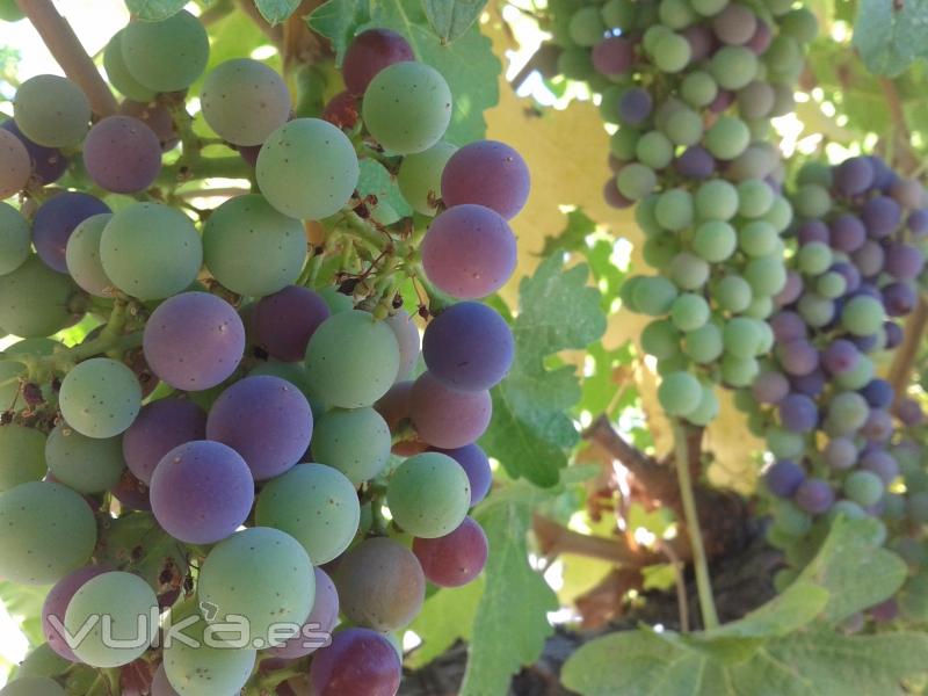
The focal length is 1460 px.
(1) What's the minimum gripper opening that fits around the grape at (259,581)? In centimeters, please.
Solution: 1.5 centimeters
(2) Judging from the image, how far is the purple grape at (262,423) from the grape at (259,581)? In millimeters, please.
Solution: 22 millimeters
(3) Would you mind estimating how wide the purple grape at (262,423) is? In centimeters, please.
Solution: 1.4 centimeters
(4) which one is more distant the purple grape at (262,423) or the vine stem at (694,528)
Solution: the vine stem
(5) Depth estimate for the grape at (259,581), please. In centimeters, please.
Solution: 18.8 centimeters
